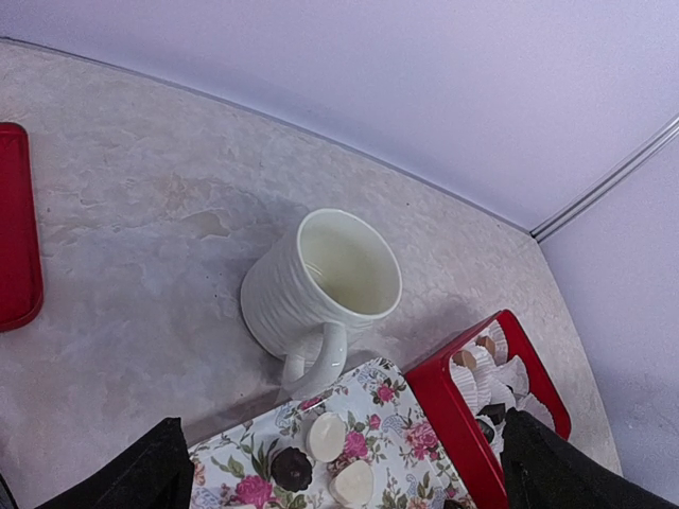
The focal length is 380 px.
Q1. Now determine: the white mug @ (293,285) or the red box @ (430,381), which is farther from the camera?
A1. the red box

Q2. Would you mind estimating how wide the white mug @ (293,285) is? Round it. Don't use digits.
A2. eight centimetres

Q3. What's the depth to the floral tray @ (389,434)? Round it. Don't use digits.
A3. twenty-nine centimetres

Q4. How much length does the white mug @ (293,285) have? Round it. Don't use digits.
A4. twelve centimetres

